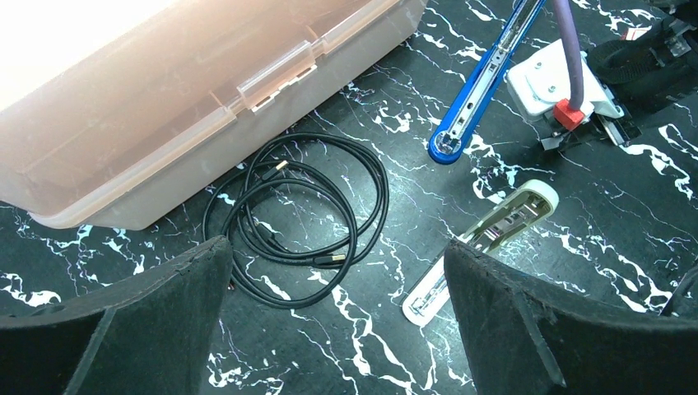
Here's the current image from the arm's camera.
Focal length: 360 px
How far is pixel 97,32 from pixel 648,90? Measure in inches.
They're about 14.3 in apart.
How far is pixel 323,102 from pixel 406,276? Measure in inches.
They're about 8.5 in apart.
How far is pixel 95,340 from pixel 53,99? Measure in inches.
They're about 7.9 in apart.
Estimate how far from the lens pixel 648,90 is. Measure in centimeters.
I'd say 25.3 cm.
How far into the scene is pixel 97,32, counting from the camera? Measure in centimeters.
I'd say 19.7 cm.
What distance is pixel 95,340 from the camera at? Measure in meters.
Pixel 95,340 sits about 0.068 m away.
